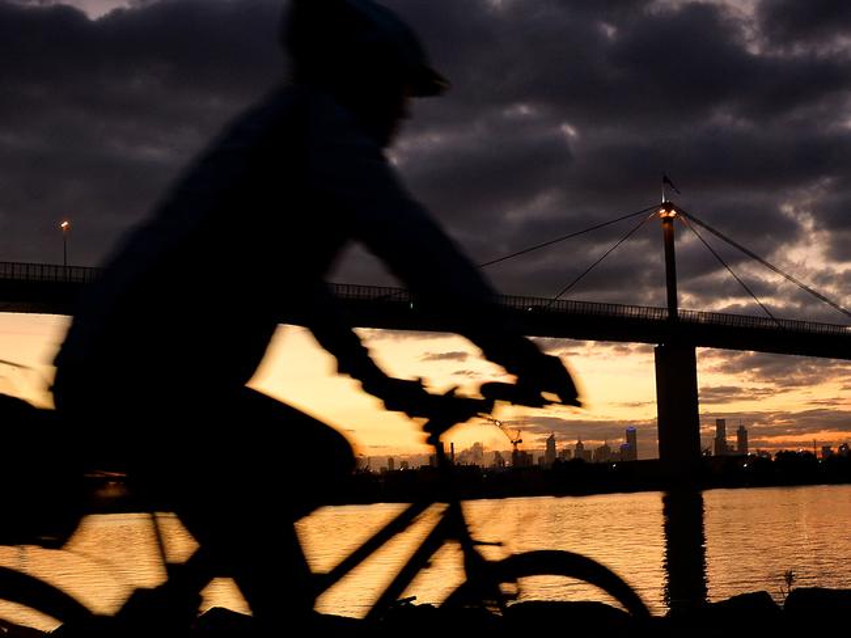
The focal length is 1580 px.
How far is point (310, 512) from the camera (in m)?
3.267
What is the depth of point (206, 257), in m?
3.106
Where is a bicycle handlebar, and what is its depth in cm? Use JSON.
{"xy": [478, 406], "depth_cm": 328.1}
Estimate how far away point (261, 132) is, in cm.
310.8
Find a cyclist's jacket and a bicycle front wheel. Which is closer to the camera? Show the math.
Cyclist's jacket: at (266, 258), depth ≈ 314.4 cm
Bicycle front wheel: at (549, 569), depth ≈ 378.1 cm
Comparison: 314.4 < 378.1
Answer: cyclist's jacket
